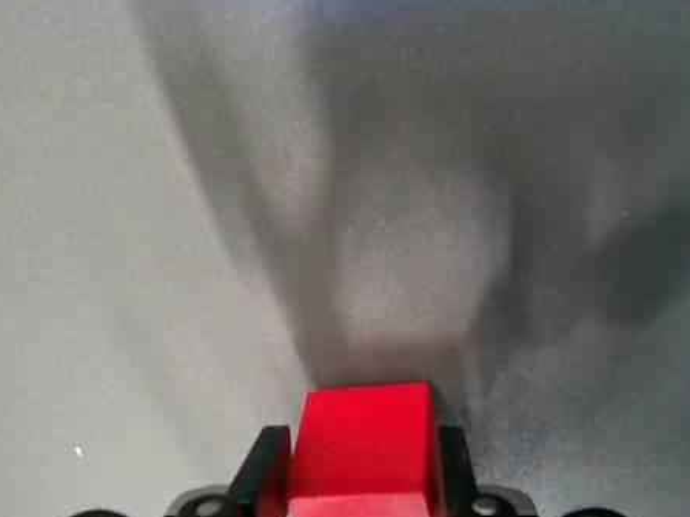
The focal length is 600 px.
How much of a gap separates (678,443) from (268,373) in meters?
0.118

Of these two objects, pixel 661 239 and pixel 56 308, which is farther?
pixel 56 308

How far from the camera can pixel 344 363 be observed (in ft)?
0.538

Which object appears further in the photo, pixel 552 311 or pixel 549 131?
pixel 552 311

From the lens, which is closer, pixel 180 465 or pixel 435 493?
pixel 435 493

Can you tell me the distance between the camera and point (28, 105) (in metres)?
0.133

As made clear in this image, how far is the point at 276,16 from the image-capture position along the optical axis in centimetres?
11.3

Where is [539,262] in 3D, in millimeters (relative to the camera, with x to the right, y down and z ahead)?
(45, 1, 136)

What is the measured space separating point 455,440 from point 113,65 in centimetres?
11.5

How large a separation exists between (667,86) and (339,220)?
0.238 feet

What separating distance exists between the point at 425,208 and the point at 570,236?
33mm

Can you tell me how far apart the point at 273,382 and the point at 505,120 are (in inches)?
3.89

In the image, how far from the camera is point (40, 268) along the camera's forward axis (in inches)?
6.33

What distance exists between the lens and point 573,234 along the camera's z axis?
0.426 ft

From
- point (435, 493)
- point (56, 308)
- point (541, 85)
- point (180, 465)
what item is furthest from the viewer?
point (180, 465)

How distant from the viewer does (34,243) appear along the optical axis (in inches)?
6.14

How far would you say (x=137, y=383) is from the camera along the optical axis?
182mm

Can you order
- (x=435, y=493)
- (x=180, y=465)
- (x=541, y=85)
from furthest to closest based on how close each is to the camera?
1. (x=180, y=465)
2. (x=435, y=493)
3. (x=541, y=85)

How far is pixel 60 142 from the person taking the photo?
13.7 cm

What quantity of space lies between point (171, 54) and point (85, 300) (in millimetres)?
77

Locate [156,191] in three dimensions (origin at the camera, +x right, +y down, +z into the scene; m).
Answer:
(-0.043, -0.015, 0.141)

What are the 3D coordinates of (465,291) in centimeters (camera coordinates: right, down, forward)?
(2.9, 0.8, 14.3)

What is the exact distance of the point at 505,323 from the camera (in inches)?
5.80
